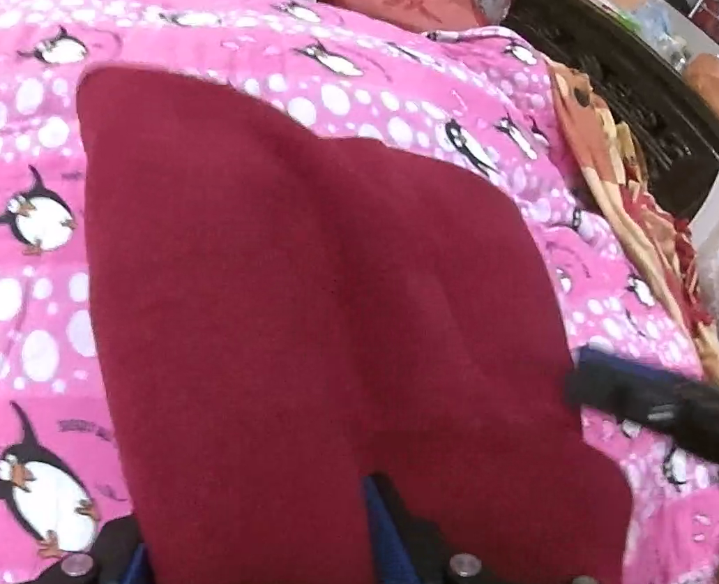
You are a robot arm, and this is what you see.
pixel (329, 542) z-depth: 4 inches.
pixel (323, 411) distance from viewpoint: 4 inches.
which farther pixel (556, 252) or pixel (346, 429): Pixel (556, 252).
pixel (402, 398) distance to camera: 5 inches.
Euclidean pixel (402, 398)–pixel (556, 252): 12 inches.
pixel (277, 467) to pixel (346, 429) dist: 1 inch.
